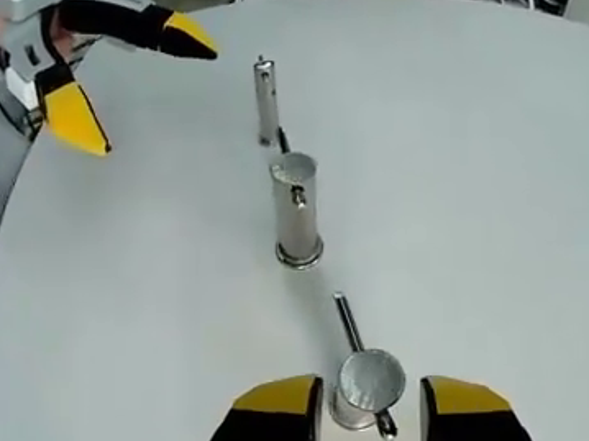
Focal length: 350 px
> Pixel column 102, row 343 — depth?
6.6in
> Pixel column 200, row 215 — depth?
8.6in
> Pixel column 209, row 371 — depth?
6.3in
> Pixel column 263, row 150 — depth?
9.9in
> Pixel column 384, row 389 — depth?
3.7in
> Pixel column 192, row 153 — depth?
10.1in
